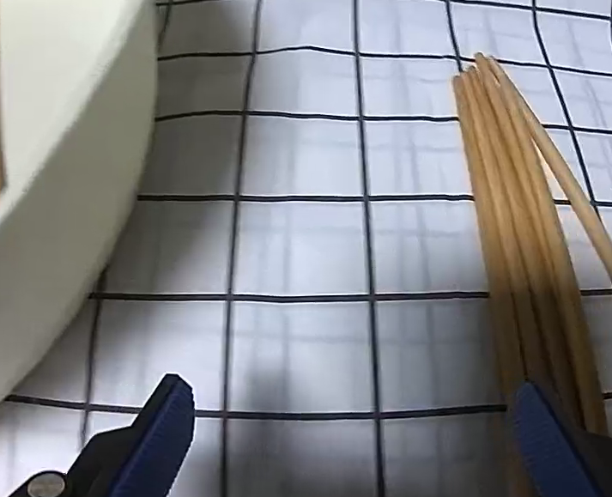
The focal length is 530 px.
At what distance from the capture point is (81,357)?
0.164 metres

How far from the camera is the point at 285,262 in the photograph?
179mm

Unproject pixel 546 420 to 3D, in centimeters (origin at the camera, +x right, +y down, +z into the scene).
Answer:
(4.8, 3.5, 9.5)

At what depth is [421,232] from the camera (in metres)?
0.183

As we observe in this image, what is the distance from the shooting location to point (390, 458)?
14.9cm

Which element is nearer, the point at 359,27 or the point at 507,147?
the point at 507,147

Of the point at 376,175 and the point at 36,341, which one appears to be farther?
the point at 376,175

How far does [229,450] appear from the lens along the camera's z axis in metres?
0.150

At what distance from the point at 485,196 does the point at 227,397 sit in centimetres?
11.6

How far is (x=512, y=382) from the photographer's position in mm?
156

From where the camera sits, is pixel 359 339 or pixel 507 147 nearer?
pixel 359 339

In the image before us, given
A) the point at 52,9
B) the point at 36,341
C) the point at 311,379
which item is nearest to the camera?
the point at 36,341

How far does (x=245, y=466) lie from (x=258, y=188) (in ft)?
0.321

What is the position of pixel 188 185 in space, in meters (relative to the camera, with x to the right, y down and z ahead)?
(-0.044, -0.023, 0.193)

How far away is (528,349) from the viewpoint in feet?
0.522

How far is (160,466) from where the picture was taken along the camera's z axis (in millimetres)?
95

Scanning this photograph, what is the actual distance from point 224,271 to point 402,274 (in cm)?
6.0

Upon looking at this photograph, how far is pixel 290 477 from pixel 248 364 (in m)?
0.038

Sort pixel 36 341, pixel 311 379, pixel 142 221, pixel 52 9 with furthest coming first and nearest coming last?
pixel 52 9
pixel 142 221
pixel 311 379
pixel 36 341

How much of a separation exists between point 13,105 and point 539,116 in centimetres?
22.4

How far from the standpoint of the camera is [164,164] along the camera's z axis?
197 millimetres

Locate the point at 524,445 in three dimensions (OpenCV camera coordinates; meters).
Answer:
(0.047, 0.043, 0.102)

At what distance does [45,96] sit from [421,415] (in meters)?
0.184
